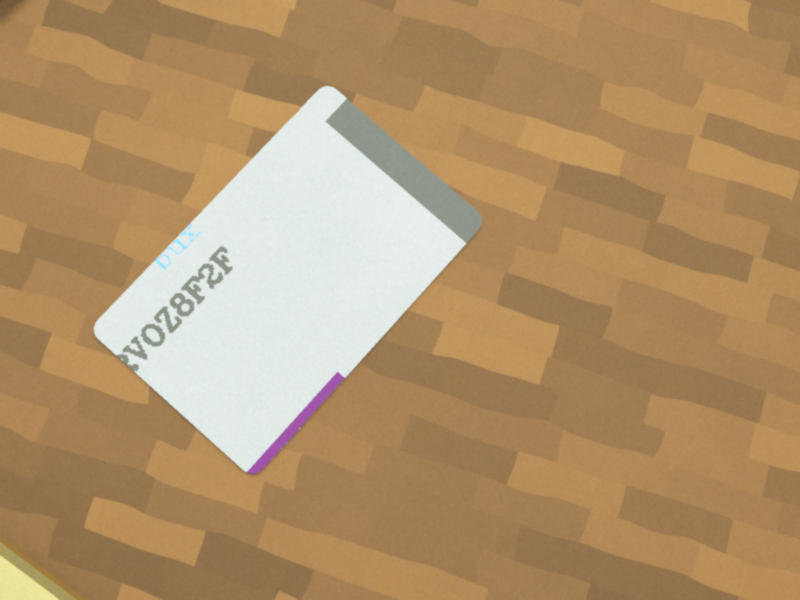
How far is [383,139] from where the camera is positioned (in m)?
0.32

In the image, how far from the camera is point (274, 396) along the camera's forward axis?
0.31m

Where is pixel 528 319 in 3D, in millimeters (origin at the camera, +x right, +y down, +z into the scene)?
(32, 5, 316)

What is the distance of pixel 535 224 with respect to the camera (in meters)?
0.32

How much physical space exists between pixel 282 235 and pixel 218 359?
3.4cm

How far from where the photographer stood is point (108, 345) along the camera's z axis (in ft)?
1.01

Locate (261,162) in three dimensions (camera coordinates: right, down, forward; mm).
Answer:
(-35, -34, 320)

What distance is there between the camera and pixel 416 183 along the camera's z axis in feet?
1.05

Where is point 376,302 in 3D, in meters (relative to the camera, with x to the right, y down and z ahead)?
(-0.006, 0.001, 0.314)

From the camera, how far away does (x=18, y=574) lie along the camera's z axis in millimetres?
286

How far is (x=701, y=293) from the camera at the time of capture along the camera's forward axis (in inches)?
12.59

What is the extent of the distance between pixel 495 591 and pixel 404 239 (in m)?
0.09

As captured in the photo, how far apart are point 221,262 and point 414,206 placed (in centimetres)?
5.0

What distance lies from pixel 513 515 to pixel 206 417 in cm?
7.7

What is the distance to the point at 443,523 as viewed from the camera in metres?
0.30

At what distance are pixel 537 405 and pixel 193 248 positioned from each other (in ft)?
0.30

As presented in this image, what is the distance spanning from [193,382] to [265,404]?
0.02m

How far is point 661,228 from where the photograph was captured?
32.3cm
